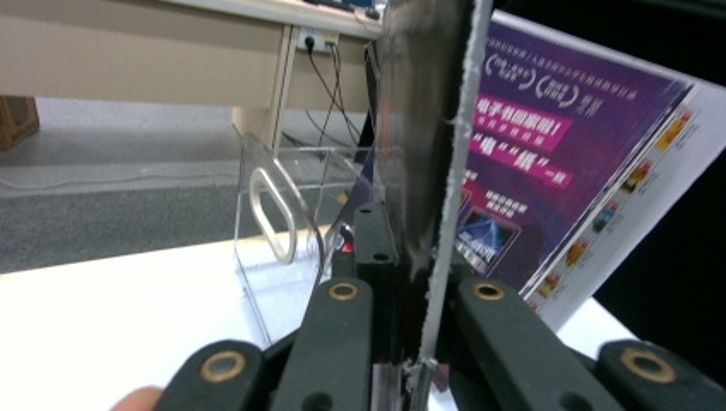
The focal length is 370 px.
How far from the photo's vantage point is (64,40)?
111.3cm

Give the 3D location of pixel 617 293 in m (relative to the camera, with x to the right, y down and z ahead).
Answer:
(0.715, 0.246, 1.032)

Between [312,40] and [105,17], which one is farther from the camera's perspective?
[312,40]

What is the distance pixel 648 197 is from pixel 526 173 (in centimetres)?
8.8

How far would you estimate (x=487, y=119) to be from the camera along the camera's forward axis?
0.28 metres

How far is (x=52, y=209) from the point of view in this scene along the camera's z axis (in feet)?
4.08

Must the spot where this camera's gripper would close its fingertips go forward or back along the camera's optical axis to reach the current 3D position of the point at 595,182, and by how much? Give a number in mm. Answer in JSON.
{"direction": "forward", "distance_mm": 115}

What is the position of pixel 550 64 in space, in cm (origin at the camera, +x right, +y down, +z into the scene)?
(12.9, -9.7, 25.2)

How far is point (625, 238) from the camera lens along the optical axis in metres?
0.27

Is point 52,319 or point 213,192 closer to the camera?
point 52,319

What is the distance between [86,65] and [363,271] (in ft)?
4.86

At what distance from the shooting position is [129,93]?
1.29 meters

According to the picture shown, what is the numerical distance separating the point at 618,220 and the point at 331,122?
1.88 metres

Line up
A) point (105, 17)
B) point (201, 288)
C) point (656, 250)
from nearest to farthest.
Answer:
point (201, 288), point (656, 250), point (105, 17)

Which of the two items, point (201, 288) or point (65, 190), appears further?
point (65, 190)

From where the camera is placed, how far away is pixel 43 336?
260mm

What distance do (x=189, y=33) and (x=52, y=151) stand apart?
2.628ft

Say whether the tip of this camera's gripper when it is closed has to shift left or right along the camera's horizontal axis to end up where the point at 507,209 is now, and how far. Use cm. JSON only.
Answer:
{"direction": "right", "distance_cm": 9.6}

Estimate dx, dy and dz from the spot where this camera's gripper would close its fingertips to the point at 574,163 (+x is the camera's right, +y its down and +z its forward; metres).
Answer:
(0.127, -0.035, 0.125)

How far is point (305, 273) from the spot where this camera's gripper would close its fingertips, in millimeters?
278

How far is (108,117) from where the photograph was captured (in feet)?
6.00

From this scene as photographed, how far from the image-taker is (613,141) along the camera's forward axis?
0.22 meters

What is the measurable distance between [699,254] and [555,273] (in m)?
0.86

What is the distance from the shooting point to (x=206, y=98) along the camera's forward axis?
143.7cm

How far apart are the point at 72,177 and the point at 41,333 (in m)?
1.46

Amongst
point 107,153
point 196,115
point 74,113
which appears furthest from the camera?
point 196,115

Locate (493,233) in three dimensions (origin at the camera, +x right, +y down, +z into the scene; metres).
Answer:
(0.097, 0.021, 0.273)
